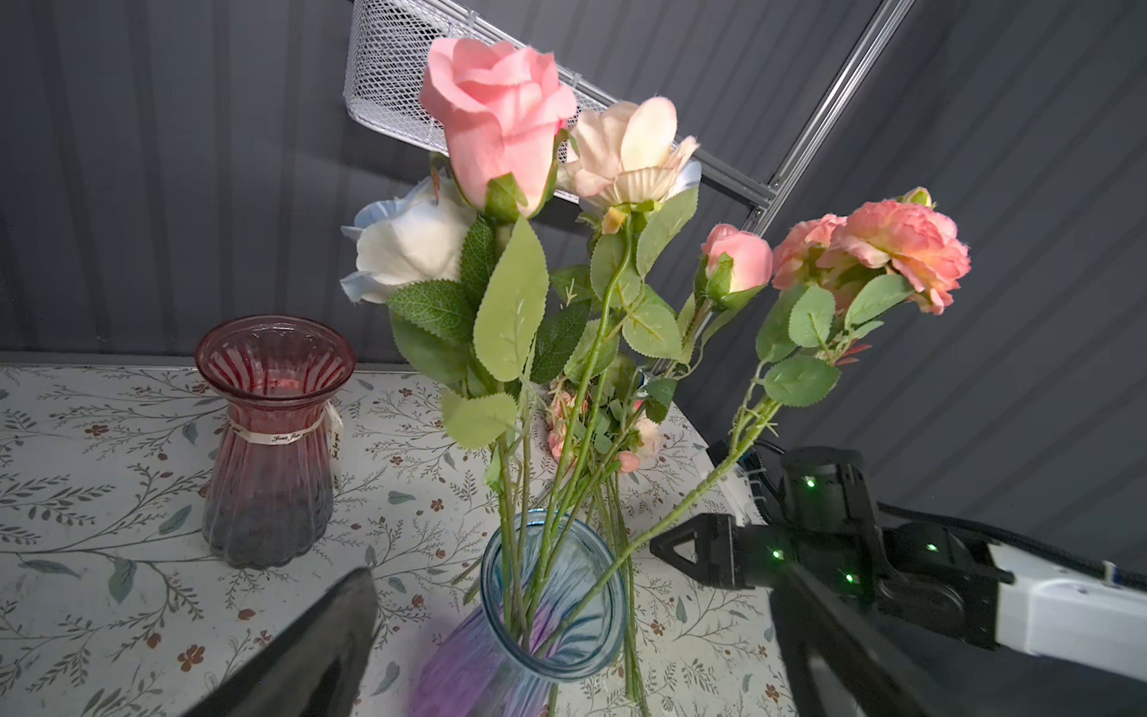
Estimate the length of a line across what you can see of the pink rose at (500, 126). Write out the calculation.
True size ≈ 4.8 cm
Endpoints: (427, 111), (554, 137)
Apparent size = sqrt((554 - 427)^2 + (137 - 111)^2) = 130 px
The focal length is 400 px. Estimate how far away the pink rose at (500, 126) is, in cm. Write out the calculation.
Distance = focal length * true size / apparent size = 400 * 4.8 / 130 = 14.8 cm
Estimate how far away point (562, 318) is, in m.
0.24
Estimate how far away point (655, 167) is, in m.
0.23
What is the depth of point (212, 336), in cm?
29.1
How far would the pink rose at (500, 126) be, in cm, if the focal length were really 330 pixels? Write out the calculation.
Distance = focal length * true size / apparent size = 330 * 4.8 / 130 = 12.2 cm
